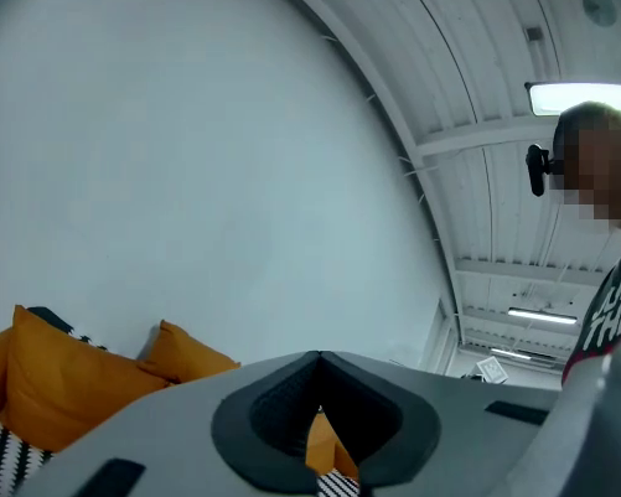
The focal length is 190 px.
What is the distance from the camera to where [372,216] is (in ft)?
3.666

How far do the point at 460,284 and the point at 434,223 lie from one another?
1.296 metres

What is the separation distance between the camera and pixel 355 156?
1017 millimetres

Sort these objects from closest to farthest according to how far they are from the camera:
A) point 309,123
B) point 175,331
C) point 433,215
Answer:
point 175,331 → point 309,123 → point 433,215

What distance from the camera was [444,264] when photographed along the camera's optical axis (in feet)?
6.709

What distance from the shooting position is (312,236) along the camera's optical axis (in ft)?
2.767

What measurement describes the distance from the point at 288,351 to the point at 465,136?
1.660 meters

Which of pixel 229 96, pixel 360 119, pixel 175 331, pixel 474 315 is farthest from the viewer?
pixel 474 315

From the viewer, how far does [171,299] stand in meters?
0.484

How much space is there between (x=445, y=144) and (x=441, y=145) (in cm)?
2.9

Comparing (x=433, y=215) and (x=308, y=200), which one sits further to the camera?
(x=433, y=215)

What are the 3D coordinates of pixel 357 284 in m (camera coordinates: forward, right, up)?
(1.039, 0.270, -0.207)

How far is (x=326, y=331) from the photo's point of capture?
89.7 centimetres

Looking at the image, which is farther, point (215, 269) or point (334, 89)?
point (334, 89)

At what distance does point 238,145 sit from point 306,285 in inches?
24.68

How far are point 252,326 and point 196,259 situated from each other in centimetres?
31.7

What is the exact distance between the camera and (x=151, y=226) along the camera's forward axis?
45.3 centimetres

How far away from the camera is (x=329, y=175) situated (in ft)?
2.960

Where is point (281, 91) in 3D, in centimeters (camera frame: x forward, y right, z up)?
(71.7, -13.8, 71.7)

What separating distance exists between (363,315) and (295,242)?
0.660 meters

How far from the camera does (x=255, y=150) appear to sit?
2.188 feet

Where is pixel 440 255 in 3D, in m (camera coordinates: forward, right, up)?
(1.930, 1.543, -0.073)
